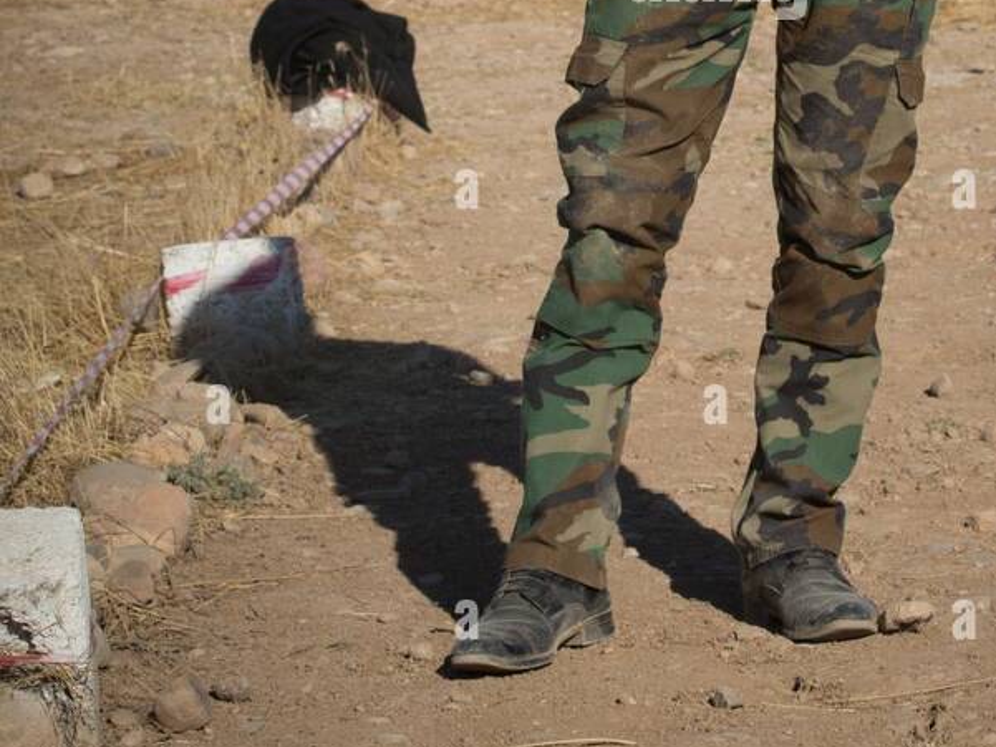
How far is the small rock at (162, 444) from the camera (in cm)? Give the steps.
Opposite edges: (132, 460), (202, 430)
True span ≈ 14.8 cm
Apparent span = sqrt((202 - 132)^2 + (460 - 430)^2) = 76 px
Focal length ≈ 2200 px
Distance from the camera = focal length * true span / apparent span = 2200 * 14.8 / 76 = 428.4 cm
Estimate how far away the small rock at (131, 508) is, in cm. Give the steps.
Opposite edges: (73, 502), (191, 502)
True span ≈ 20.7 cm
Apparent span = 191 - 73 = 118 px
Distance from the camera = focal length * true span / apparent span = 2200 * 20.7 / 118 = 385.9 cm
